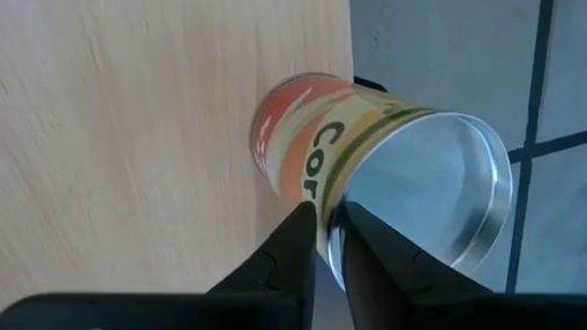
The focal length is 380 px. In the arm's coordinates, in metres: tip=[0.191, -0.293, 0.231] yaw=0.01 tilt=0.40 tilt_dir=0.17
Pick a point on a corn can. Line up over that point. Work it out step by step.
Corn can: at (381, 165)
Spot straight below the gripper: (285, 180)
Gap right in the image ≈ 0.022 m
Gap up in the image ≈ 0.012 m
Image right, in the arm's axes = (cos(yaw), sin(yaw)) = (cos(0.01), sin(0.01)) = (1.000, 0.010)
Image up, in the arm's axes = (-sin(yaw), cos(yaw)) = (-0.010, 1.000)
Move = gap right * image right + gap up * image up = 0.022 * (1.000, 0.010) + 0.012 * (-0.010, 1.000) = (0.022, 0.012) m
Goal = tip + move = (0.191, -0.293) + (0.022, 0.012) = (0.213, -0.281) m
Length of the move = sqrt(0.022^2 + 0.012^2) = 0.025 m
Already lined up (within 0.02 m)? 0.025 >= 0.02, so no
